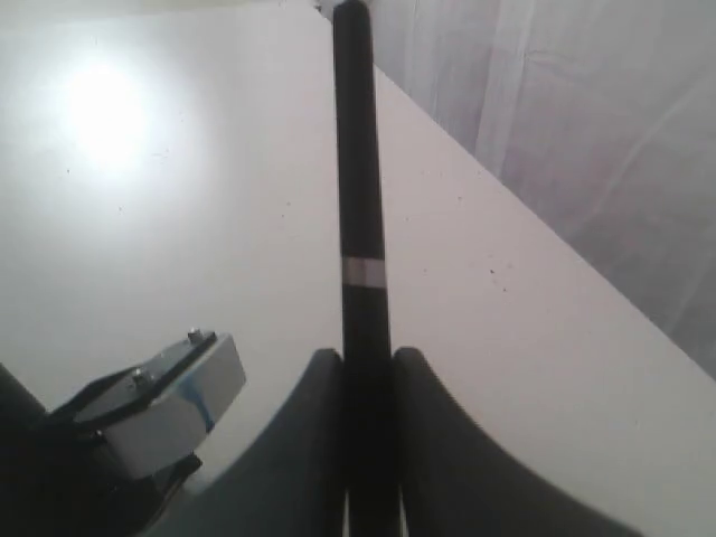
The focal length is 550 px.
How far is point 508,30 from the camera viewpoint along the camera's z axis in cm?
64.2

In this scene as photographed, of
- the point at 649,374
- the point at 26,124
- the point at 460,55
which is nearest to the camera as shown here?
the point at 649,374

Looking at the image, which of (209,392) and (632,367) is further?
(632,367)

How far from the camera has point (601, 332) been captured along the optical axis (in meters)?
0.385

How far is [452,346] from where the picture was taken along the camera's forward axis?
0.372 metres

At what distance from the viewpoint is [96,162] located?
0.530 meters

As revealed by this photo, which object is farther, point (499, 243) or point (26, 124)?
point (26, 124)

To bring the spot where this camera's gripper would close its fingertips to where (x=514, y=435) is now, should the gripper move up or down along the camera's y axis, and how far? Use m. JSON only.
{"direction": "down", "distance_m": 0.078}

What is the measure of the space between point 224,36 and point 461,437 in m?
0.798

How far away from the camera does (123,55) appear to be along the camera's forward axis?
72.4 cm

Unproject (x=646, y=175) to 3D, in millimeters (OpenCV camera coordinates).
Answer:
(263, -64, 505)

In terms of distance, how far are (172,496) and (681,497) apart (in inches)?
10.65

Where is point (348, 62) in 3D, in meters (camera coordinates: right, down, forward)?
(-0.002, -0.042, 0.126)

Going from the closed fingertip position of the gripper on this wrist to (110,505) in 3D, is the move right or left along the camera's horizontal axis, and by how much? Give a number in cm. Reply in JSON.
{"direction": "left", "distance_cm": 9.1}

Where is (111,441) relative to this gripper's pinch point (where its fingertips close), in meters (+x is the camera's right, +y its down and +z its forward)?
(-0.077, 0.026, 0.050)

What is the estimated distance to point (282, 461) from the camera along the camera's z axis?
0.077 m

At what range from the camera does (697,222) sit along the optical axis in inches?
18.33

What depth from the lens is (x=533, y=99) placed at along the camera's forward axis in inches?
24.66

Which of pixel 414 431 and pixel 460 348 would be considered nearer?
pixel 414 431

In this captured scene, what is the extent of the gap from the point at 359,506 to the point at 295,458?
3.3cm

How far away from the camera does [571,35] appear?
552 millimetres

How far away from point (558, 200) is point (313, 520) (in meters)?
0.611

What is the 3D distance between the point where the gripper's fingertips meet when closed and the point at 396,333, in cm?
26.2

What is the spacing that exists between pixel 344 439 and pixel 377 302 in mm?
27

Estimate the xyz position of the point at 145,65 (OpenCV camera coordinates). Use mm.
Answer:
(-266, -227, 701)

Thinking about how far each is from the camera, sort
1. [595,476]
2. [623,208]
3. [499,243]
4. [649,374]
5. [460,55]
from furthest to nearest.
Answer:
[460,55] → [623,208] → [499,243] → [649,374] → [595,476]

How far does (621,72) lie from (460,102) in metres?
0.288
